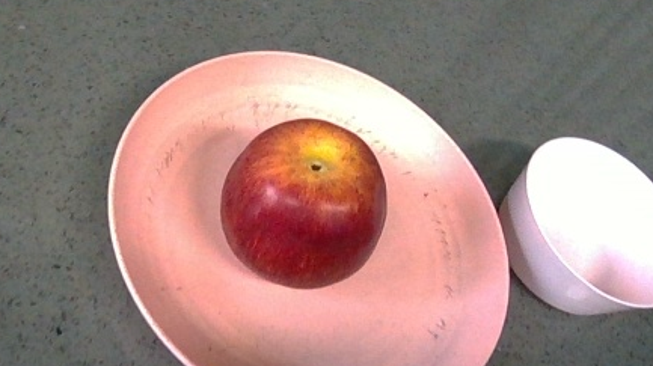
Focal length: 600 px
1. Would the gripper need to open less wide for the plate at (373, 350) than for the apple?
no
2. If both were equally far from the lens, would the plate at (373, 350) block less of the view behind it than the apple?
no
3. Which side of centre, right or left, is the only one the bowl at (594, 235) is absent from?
left
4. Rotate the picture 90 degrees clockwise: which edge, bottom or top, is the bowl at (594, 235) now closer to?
bottom
